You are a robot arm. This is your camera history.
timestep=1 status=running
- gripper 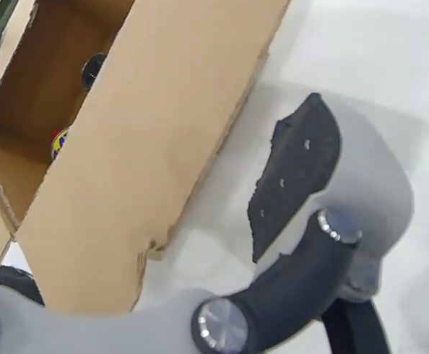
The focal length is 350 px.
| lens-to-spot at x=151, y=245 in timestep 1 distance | 18.6 centimetres |
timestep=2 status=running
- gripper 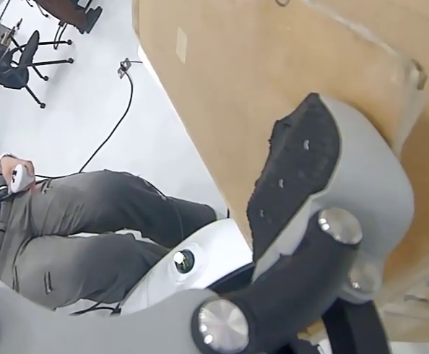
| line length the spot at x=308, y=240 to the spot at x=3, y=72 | 354.3 centimetres |
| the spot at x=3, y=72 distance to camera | 283.9 centimetres |
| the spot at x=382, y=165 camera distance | 8.7 centimetres |
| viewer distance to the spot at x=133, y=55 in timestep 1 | 21.5 centimetres |
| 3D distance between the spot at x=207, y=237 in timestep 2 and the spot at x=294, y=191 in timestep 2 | 67.0 centimetres |
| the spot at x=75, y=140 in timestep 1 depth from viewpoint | 22.8 centimetres |
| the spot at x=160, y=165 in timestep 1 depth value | 19.1 centimetres |
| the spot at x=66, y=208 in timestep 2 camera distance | 94.9 centimetres |
